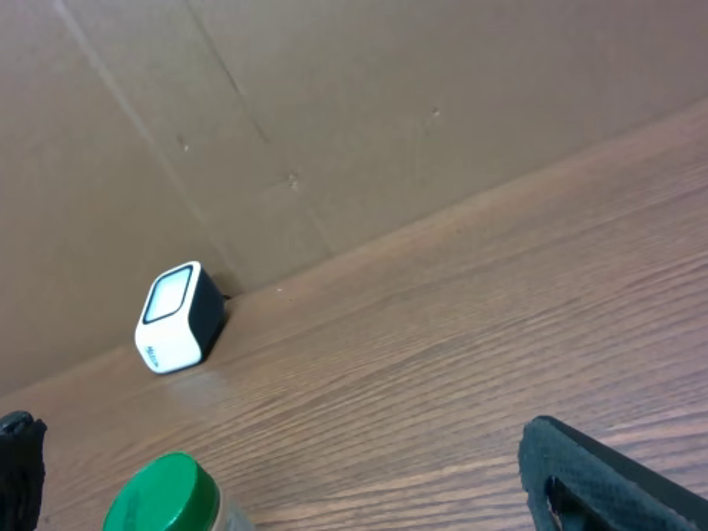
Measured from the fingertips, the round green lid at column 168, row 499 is 0.214 m away.
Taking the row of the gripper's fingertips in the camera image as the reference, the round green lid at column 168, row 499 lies below it.
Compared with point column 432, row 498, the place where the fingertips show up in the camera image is higher.
